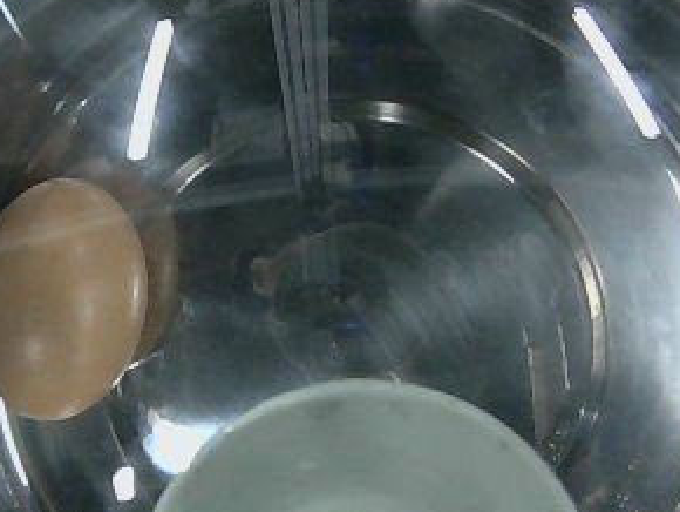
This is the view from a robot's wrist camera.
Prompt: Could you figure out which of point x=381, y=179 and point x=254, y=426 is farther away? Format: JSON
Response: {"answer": "point x=381, y=179"}

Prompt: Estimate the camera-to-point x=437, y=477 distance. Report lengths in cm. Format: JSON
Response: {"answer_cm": 15}

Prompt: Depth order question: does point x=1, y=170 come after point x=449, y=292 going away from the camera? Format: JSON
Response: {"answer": false}

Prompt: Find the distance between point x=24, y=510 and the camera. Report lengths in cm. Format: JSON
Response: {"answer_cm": 27}

